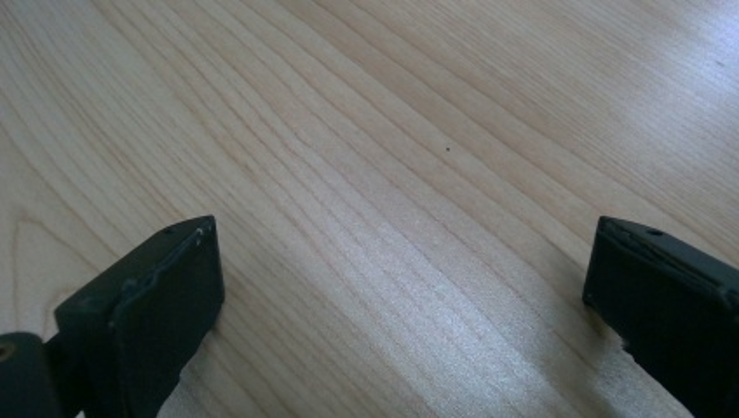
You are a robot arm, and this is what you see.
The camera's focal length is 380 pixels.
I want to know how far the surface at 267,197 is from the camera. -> About 4.4 in from the camera.
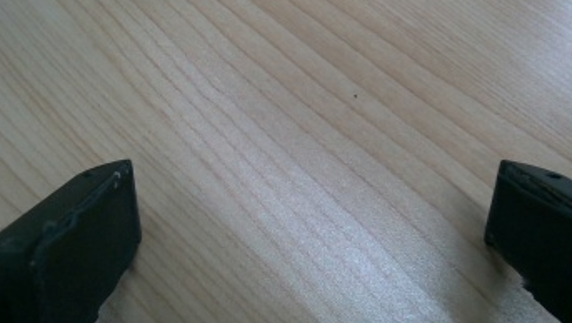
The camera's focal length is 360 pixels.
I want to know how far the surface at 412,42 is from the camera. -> About 5.1 in from the camera.
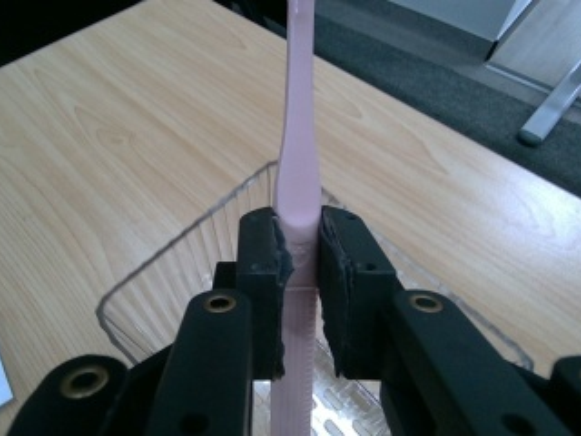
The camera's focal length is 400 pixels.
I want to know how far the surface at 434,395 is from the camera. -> About 2.2 in from the camera.
